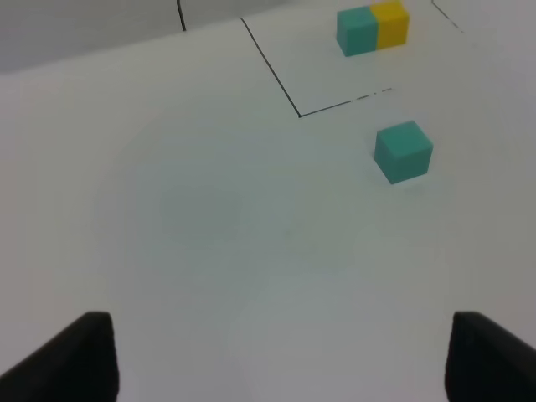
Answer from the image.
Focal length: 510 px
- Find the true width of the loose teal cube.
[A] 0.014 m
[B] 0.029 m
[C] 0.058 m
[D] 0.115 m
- [C]
